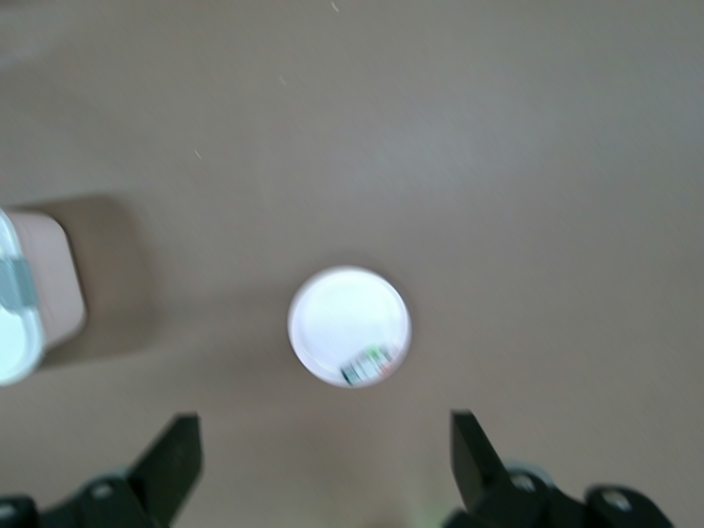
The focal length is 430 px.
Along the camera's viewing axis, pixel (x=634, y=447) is 69.2 cm out.
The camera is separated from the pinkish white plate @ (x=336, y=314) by 66.4 cm.
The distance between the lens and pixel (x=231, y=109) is 63.5 cm.
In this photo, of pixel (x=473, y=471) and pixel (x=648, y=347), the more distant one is pixel (x=648, y=347).
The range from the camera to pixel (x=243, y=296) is 66.9 cm.
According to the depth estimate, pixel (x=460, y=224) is 65.3 cm from the camera.
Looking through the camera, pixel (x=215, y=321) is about 67.4 cm away.
